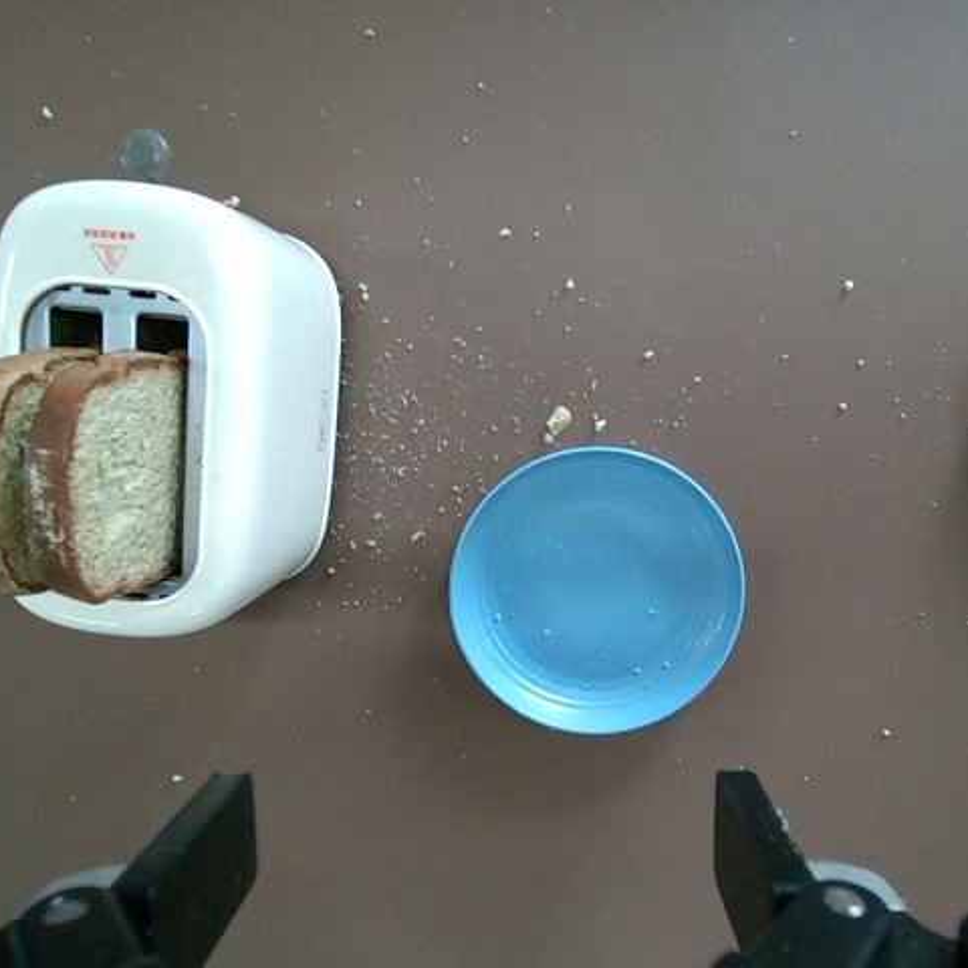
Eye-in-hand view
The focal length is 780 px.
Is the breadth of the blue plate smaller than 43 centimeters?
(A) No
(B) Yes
B
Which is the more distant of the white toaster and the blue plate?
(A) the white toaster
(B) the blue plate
B
